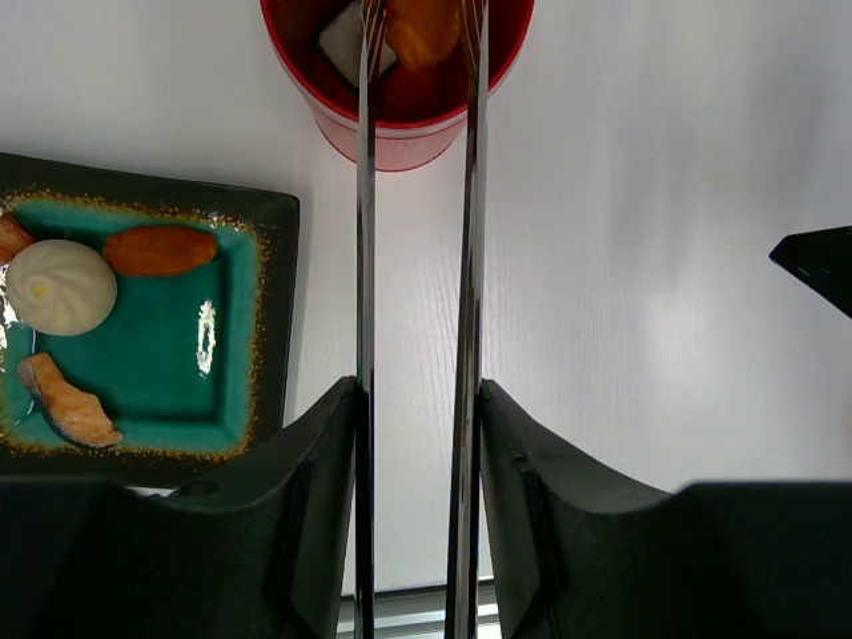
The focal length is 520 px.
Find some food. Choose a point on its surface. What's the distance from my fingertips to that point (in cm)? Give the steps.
Where the fingertips would meet: at (421, 391), depth ≈ 14.9 cm
Food: at (60, 285), depth ≈ 30.0 cm
Forward = object depth − fingertip depth = 30.0 − 14.9 = 15.1 cm
Right of the fingertips ≈ -21.3 cm
Down from the fingertips ≈ -4.2 cm
Straight-line distance = √(forward² + right² + down²) = √(15.1² + (-21.3)² + (-4.2)²) = 26.4 cm
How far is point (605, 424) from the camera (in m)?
0.397
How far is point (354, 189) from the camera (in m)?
0.348
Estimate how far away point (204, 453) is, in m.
0.354
